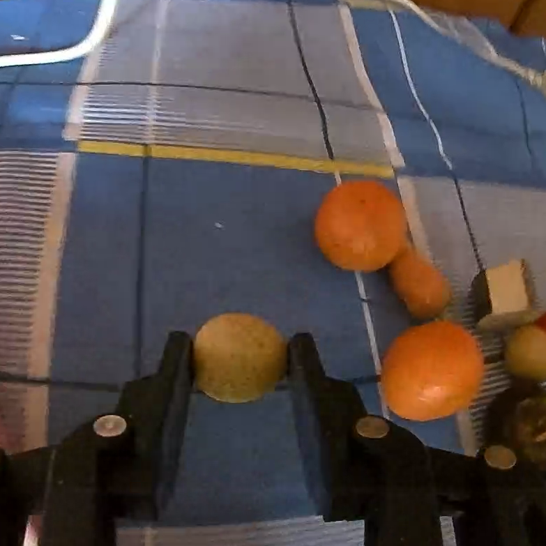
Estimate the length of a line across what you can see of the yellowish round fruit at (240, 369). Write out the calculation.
Physical size ~ 2.4 cm
Edge pixels: (240, 313), (240, 402)
Size in pixels = 402 - 313 = 89 px
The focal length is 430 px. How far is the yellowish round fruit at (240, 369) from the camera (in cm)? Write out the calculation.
Distance from the camera = focal length * physical size / size in pixels = 430 * 2.4 / 89 = 11.6 cm
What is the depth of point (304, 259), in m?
0.181
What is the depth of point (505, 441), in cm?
13.5
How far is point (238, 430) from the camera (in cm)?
13.9
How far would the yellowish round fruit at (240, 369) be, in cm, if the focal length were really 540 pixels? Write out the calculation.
Distance from the camera = focal length * physical size / size in pixels = 540 * 2.4 / 89 = 14.6 cm
